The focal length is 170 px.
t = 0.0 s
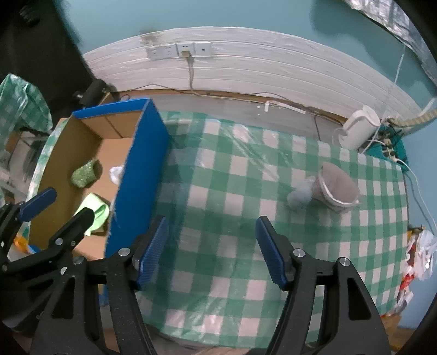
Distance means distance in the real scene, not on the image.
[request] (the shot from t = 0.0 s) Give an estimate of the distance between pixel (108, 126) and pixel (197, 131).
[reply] 20.3 cm.
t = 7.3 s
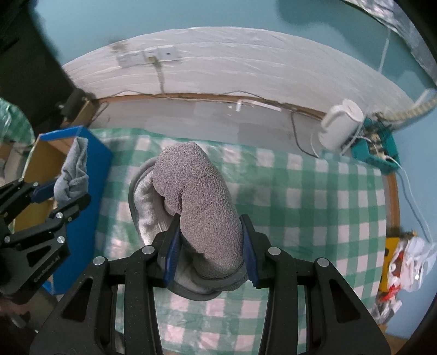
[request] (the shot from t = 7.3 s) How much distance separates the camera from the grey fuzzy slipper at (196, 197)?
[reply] 9.7 cm.
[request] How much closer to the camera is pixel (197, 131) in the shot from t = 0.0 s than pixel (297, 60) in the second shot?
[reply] 18.6 cm.
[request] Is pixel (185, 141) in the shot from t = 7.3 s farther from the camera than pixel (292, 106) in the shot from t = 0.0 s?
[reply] No.
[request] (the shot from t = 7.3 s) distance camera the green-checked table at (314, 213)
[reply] 26.7 cm.
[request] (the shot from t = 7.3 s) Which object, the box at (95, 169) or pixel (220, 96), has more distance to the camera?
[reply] Pixel (220, 96).
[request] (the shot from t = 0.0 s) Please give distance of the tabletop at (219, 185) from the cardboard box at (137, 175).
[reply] 13.3 cm.
